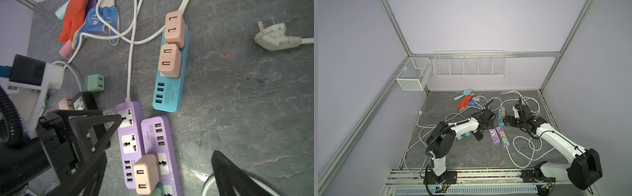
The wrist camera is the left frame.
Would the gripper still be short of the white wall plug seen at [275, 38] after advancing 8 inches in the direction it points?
no
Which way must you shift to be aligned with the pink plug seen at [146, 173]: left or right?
I'm going with left.
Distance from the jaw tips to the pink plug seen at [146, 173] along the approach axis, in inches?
The pink plug seen at [146, 173] is 1.3 inches ahead.
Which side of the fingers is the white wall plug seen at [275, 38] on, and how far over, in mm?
Around 173 millimeters to the right.
